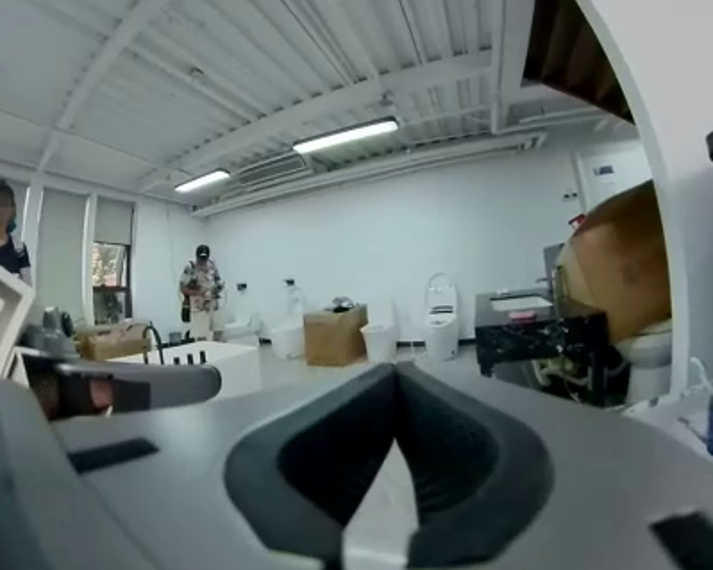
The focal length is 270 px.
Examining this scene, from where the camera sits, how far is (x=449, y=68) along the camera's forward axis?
1.77 m

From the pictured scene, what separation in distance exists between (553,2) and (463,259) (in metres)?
2.92

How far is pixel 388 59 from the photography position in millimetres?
1839

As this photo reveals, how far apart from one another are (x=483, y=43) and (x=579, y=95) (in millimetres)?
1019

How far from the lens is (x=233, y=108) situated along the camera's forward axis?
7.802 feet

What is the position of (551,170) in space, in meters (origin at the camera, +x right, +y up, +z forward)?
(2.593, 1.446, 2.804)

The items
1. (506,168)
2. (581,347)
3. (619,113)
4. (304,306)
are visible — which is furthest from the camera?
(304,306)

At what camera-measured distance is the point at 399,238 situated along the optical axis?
366.5 cm

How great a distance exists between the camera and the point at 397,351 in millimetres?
3635

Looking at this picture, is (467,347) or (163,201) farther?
(163,201)

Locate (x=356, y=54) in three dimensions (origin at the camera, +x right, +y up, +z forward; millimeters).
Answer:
(-58, 1952, 1793)

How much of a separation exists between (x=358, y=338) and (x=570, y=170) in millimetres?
3633

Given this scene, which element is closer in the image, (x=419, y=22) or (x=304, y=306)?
(x=419, y=22)

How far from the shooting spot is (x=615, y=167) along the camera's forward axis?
2.40 metres

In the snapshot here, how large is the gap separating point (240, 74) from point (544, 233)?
12.745 ft

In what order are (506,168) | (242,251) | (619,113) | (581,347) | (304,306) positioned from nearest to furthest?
(581,347) → (619,113) → (506,168) → (304,306) → (242,251)

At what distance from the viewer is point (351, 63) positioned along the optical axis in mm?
1901

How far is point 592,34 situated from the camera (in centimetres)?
93.7

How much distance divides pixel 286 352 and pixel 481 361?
3190 millimetres

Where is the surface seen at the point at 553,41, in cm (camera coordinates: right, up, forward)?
(149.7, 182.8, 120.4)

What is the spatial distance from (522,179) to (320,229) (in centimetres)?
303.9

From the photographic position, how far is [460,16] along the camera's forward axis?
1.30 m
